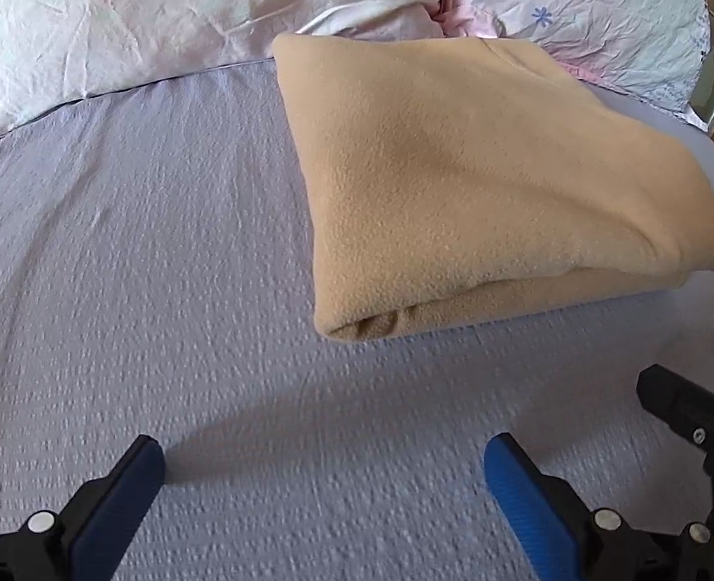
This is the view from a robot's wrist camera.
Operator: Tell me the distance between the camera and the surface at [326, 176]. Give it in inches.
Robot: 4.6 in.
Operator: Tell me the distance between the camera and the surface at [322, 307]. Give it in inches.
Robot: 4.2 in.
Operator: Tell me the distance between the camera and the surface at [178, 128]. Give it in inches.
Robot: 8.4 in.
